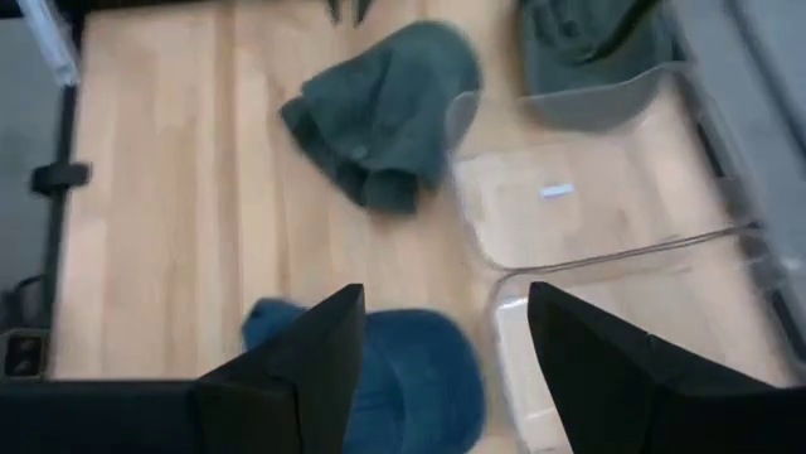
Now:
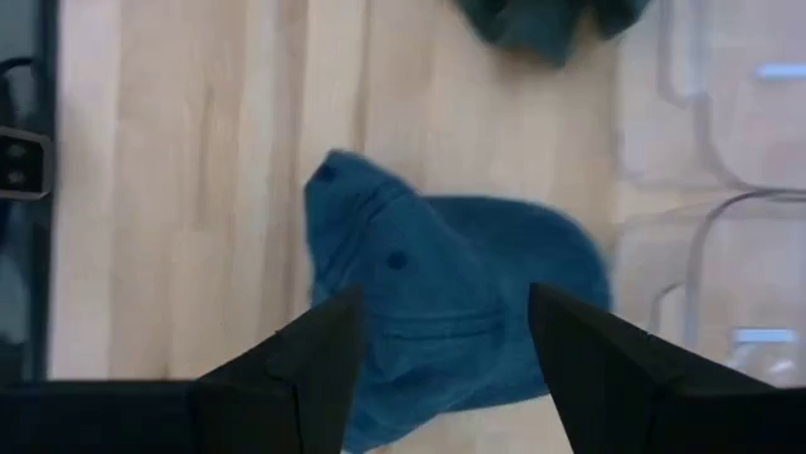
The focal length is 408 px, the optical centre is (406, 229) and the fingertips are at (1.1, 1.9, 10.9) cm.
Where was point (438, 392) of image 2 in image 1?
out of view
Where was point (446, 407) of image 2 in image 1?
out of view
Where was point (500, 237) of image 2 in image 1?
[391, 337]
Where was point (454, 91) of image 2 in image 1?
[346, 244]
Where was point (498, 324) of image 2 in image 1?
[395, 400]
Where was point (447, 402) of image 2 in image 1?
out of view
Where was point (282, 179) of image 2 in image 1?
[230, 327]
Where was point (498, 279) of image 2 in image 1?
[391, 367]
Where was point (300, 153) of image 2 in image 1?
[242, 307]
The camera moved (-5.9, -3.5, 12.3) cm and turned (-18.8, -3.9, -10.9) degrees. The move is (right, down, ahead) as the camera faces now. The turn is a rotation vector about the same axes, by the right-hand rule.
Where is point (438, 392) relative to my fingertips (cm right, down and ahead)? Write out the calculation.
Same point in image 1: out of view, so can't triangulate
Depth by eye ≈ 25.2 cm
Right of the camera = (x - centre x) · depth / focal length = (438 - 406) · 25.2 / 408 = 2.0 cm
Down from the camera = (y - centre y) · depth / focal length = (392 - 229) · 25.2 / 408 = 10.1 cm
Offset = (right, down, depth) - fingertips = (2.0, 10.1, 25.2) - (1.1, 1.9, 10.9) = (0.9, 8.2, 14.3) cm
Between the fingers? no
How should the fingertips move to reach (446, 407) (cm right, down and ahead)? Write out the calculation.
Same point in image 1: out of view, so can't triangulate
Depth by eye ≈ 26.3 cm
Right of the camera = (x - centre x) · depth / focal length = (446 - 406) · 26.3 / 408 = 2.6 cm
Down from the camera = (y - centre y) · depth / focal length = (407 - 229) · 26.3 / 408 = 11.5 cm
Offset = (right, down, depth) - fingertips = (2.6, 11.5, 26.3) - (1.1, 1.9, 10.9) = (1.5, 9.6, 15.4) cm
Between the fingers? no
